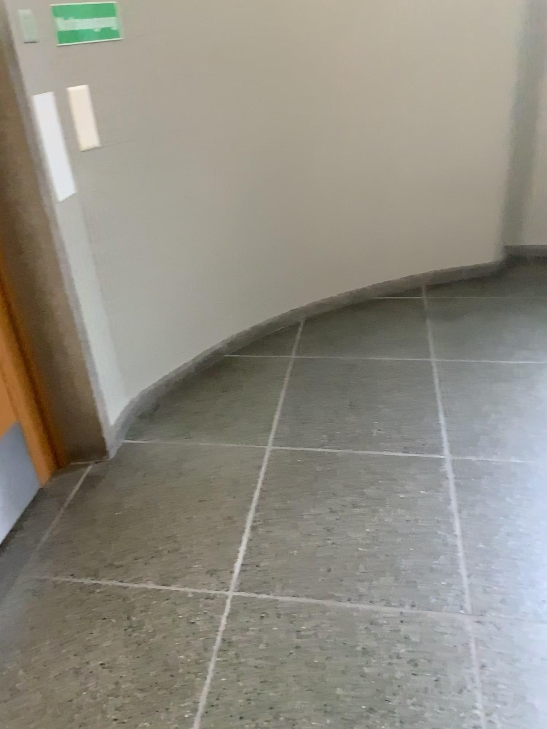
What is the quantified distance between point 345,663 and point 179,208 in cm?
188

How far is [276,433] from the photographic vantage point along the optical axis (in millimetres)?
2453

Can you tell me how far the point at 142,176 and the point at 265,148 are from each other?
2.32 feet

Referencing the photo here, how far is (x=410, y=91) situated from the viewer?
3102 millimetres

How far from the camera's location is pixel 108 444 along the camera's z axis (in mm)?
2387

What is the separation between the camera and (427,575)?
178 cm

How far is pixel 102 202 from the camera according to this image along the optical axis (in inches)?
89.8

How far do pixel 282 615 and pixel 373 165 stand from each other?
7.75ft

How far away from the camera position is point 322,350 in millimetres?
3025

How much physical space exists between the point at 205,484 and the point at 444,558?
34.2 inches

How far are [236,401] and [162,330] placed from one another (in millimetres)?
467

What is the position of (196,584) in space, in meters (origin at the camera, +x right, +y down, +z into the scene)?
(-0.23, 0.68, 1.81)

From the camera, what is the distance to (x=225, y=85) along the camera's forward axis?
259 centimetres

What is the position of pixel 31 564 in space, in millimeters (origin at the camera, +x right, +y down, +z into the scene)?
(-769, 662, 1927)

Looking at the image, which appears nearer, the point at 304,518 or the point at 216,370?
the point at 304,518

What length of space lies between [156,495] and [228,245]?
4.19 feet

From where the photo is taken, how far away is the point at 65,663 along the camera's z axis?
5.28ft

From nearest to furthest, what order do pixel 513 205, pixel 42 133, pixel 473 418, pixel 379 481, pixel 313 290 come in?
pixel 42 133
pixel 379 481
pixel 473 418
pixel 313 290
pixel 513 205

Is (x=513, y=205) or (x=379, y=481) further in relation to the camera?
(x=513, y=205)

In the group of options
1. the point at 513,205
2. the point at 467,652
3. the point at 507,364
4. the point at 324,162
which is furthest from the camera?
the point at 513,205

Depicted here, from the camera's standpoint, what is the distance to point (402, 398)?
260 cm

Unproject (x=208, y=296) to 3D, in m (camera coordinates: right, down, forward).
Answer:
(-0.31, -0.29, 2.91)

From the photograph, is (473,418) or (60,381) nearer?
(60,381)
